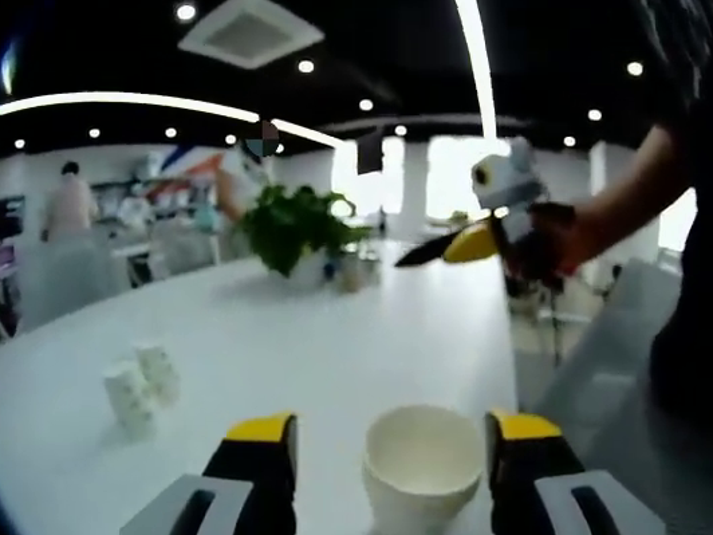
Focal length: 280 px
Which is the more faraway one, the potted green plant at pixel (295, 227) or the white table at pixel (329, 354)?
Answer: I'd go with the potted green plant.
Camera-to-white paper cup at pixel (422, 468) range in m?
Answer: 0.133 m, roughly.
Is the point at (157, 208) further back in the scene than the point at (173, 240)?
Answer: yes
Estimate how far from the lens the point at (333, 294) is. Give it in m.
Answer: About 0.777 m.
From the camera's point of view, which is nearer: the point at (314, 240) or the point at (469, 77)?
Answer: The point at (314, 240), by the look of it.
